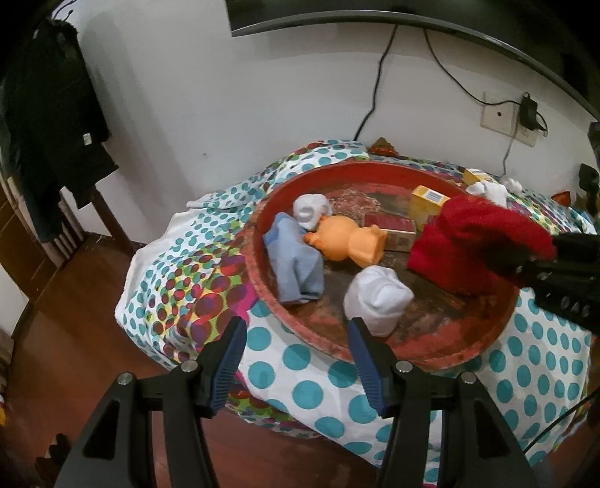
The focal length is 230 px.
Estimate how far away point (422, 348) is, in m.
0.171
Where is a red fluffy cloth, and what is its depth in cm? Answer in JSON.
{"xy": [469, 226], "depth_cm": 12.9}
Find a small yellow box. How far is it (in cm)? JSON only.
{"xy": [426, 200], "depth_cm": 24.1}
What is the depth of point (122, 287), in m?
1.123
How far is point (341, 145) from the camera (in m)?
0.441
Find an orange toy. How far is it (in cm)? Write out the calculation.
Pixel: (338, 238)
Edge pixels: (339, 260), (350, 218)
Apparent span = √((350 − 339)² + (260 − 218)²) = 43 px
True span ≈ 4.6 cm
Depth = focal length × true span / apparent span = 230 × 4.6 / 43 = 24.6 cm
